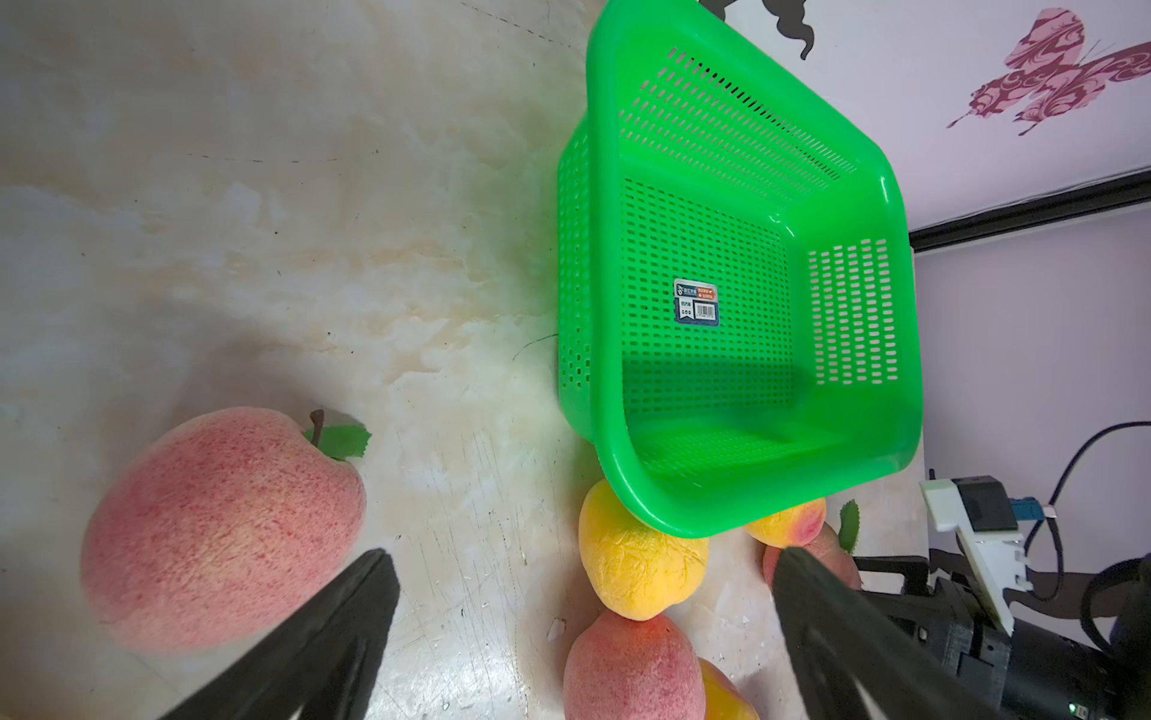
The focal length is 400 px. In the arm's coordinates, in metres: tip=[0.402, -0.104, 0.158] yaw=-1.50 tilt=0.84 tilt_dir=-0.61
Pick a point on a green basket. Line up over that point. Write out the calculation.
Green basket: at (745, 403)
Where the gripper would land: (425, 485)
Gap right in the picture: about 0.278 m
Gap up in the picture: about 0.041 m
Picture right, in the arm's axes = (cos(yaw), sin(yaw)) = (cos(-1.50), sin(-1.50)) = (0.071, -0.997)
Picture up, in the arm's axes = (-sin(yaw), cos(yaw)) = (0.997, 0.071)
Move = gap right * picture right + gap up * picture up = 0.278 * (0.071, -0.997) + 0.041 * (0.997, 0.071) = (0.061, -0.274) m
Target = tip + move = (0.402, -0.104) + (0.061, -0.274) = (0.463, -0.378) m
Distance to move = sqrt(0.061^2 + (-0.274)^2) = 0.281 m
Already lined up (within 0.02 m)? 0.281 >= 0.02, so no
